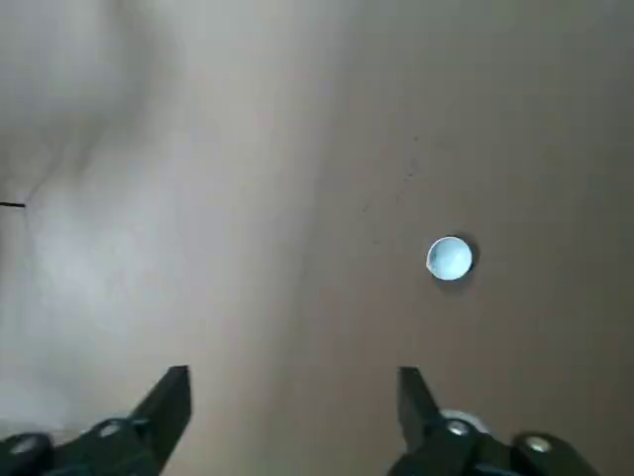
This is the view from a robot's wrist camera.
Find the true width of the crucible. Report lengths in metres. approximately 0.066 m
